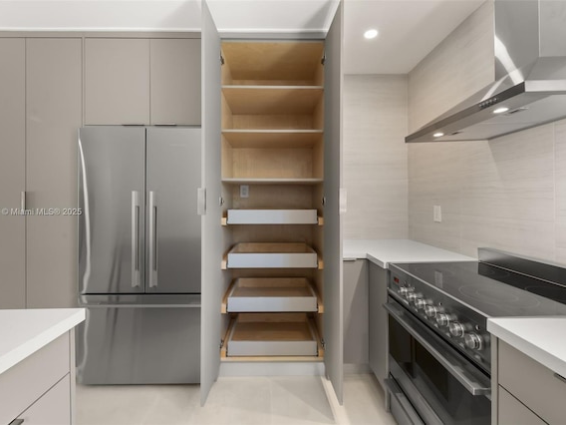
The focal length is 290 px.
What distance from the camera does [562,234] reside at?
4.24 feet

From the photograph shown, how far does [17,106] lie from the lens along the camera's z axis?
189cm

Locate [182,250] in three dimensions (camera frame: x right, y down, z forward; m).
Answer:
(-0.65, 0.25, 1.84)

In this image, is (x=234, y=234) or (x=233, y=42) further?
(x=234, y=234)

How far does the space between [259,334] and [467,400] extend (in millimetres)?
1429

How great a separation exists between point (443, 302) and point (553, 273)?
56cm

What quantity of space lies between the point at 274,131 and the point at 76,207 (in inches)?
57.0

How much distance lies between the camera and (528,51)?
1.32m

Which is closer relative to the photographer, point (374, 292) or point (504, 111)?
point (504, 111)

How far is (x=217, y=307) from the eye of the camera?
1.79 metres

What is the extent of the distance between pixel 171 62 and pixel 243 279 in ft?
5.62

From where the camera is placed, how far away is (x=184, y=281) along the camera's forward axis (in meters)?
1.85

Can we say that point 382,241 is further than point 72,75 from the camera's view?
Yes

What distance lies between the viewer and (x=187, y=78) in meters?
1.95

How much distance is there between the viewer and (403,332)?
1.47m

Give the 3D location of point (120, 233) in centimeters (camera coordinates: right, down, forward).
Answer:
(-105, 14, 182)

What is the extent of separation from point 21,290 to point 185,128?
1.56m

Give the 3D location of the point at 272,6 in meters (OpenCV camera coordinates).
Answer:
(-0.07, -1.23, 1.72)

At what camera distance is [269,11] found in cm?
176

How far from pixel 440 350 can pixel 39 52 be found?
2883 millimetres

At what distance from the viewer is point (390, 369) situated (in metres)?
1.63
